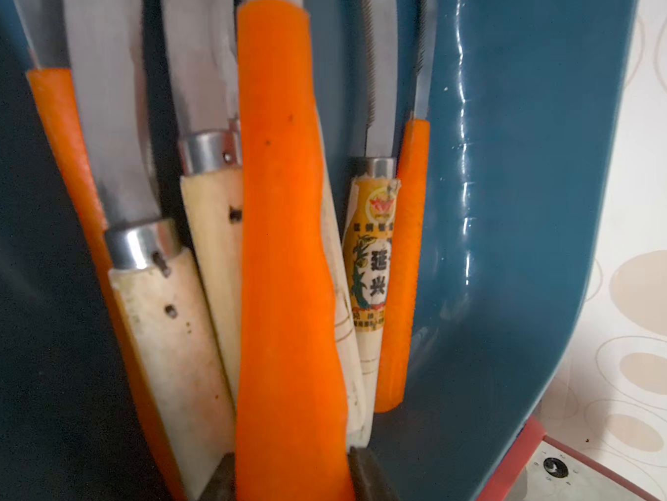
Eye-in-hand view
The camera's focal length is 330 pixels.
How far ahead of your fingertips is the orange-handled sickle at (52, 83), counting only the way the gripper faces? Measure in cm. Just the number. 2.3
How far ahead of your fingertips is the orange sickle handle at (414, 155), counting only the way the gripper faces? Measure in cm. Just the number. 10.7
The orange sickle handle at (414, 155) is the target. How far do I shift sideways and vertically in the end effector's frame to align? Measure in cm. right 5.6; up 6.6
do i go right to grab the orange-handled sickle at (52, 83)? no
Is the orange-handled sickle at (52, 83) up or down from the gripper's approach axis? up
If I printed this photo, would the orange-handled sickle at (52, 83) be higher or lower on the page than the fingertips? higher
